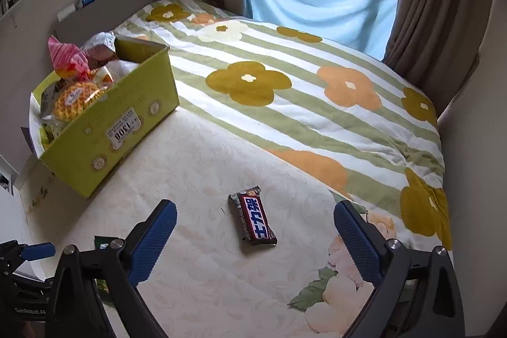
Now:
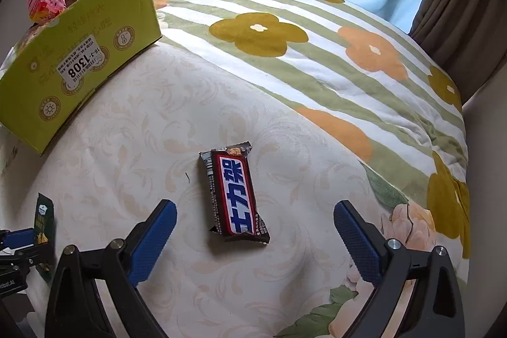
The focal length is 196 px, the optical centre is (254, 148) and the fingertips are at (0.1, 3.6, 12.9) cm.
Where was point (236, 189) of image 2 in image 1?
[255, 214]
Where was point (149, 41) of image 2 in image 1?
[171, 108]
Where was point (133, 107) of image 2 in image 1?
[172, 164]
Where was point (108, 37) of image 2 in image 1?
[143, 108]
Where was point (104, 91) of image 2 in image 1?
[141, 149]
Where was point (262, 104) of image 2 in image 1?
[263, 160]
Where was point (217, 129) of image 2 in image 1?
[237, 179]
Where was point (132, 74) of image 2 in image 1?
[163, 137]
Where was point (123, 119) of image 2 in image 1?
[166, 173]
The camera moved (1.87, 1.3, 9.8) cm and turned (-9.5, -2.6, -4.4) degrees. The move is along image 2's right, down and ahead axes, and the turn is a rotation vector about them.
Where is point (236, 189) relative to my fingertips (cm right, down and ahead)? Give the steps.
In image 1: (255, 214)
Lens distortion: small
Corrected for the turn = (255, 214) rotated by (9.5, 2.6, 4.4) degrees = (260, 180)
Disparity in x = 260 - 236 = 24 px
Pixels from centre = 260 - 254 = 6 px
Depth = (focal length * move right - pixels from centre * move ahead) / disparity = (196 * 1.87 - 6 * 9.8) / 24 = (366.52 - 58.8) / 24 = 307.72 / 24 = 12.8 cm
Right of the camera = (x - centre x) * depth / focal length = (236 - 254) * 12.8 / 196 = -1.2 cm
Down from the camera = (y - centre y) * depth / focal length = (189 - 148) * 12.8 / 196 = 2.7 cm
From the fingertips = (right, down, depth) - fingertips = (-1.2, 2.7, 12.8) - (0.1, 3.6, 12.9) = (-1.3, -0.9, -0.1) cm
If I closed now, would that point be between the fingertips? yes
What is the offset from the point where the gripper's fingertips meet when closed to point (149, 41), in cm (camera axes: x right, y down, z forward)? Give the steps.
In image 1: (171, 108)
Lens distortion: too large to triangulate
Depth by eye ~ 20.8 cm
Right of the camera ~ -14.3 cm
Down from the camera ~ -14.6 cm
From the fingertips = (right, down, depth) - fingertips = (-14.3, -14.6, 20.8) - (0.1, 3.6, 12.9) = (-14.4, -18.2, 7.9) cm
If I closed now, would that point be between the fingertips? no
